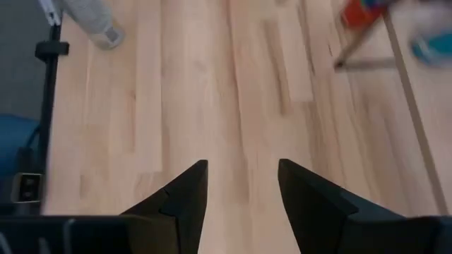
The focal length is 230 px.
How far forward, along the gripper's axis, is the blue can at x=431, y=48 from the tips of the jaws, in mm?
166 mm
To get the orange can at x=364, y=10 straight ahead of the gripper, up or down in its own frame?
up
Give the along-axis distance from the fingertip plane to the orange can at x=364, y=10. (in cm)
34.4 cm
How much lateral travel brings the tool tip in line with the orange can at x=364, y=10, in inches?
9.1 in right
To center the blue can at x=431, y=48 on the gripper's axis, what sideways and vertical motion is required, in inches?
8.5 in right and 2.0 in up
